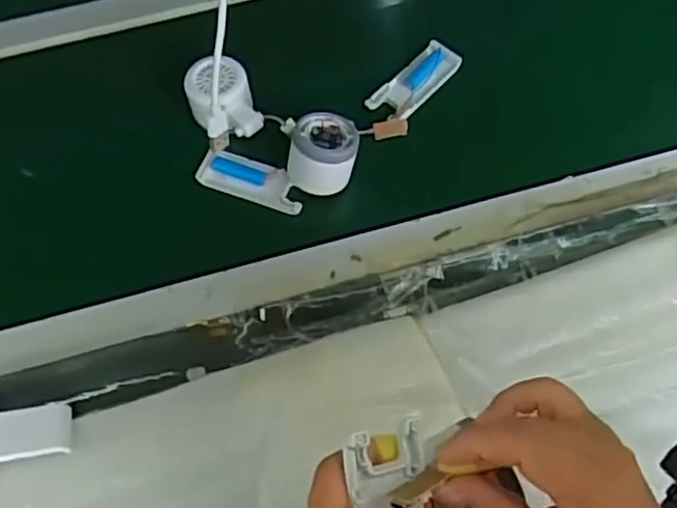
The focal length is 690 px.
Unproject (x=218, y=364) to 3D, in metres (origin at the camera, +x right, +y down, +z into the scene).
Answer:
(-0.099, 0.092, 0.570)

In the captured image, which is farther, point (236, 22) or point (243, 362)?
point (236, 22)

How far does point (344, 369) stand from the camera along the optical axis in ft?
1.845

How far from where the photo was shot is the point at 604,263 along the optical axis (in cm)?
59.6

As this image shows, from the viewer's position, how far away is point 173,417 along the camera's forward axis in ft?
1.798

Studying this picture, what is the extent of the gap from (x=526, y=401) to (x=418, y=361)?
0.726 ft

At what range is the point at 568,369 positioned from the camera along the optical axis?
564mm

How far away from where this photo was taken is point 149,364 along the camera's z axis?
572mm

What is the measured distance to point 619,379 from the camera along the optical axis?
56.2cm

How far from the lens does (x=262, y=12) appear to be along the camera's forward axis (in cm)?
75.5

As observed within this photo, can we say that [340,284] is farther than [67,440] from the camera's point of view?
Yes

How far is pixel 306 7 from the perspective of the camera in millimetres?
741

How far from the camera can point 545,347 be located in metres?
0.565

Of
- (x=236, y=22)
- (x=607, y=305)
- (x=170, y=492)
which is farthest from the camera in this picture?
(x=236, y=22)

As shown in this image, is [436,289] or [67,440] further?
[436,289]

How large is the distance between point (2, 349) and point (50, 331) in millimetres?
41

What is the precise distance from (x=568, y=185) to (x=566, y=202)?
19 millimetres

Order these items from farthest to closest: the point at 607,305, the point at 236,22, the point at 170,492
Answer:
the point at 236,22, the point at 607,305, the point at 170,492

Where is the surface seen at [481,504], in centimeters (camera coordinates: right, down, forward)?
(6.5, 11.3, 31.0)

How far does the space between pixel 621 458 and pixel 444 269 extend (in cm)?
31.0

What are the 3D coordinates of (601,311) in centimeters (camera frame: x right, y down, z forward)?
(22.2, 4.8, 57.8)

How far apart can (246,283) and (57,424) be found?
187mm

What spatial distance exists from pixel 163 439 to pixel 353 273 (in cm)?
20.8
